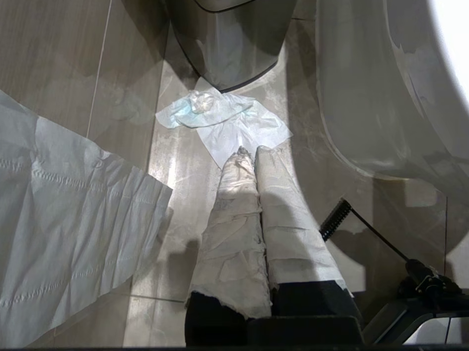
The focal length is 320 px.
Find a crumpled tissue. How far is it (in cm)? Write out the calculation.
Pixel: (222, 117)
Edge pixels: (206, 148), (244, 96)
Size in the image = sqrt((244 - 206)^2 + (148 - 96)^2) = 64 px
Physical size ≈ 13.5 cm
Depth = focal length * physical size / size in the image = 320 * 13.5 / 64 = 67.5 cm
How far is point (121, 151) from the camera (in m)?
0.509
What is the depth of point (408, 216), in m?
0.649
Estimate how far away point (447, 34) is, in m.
0.237
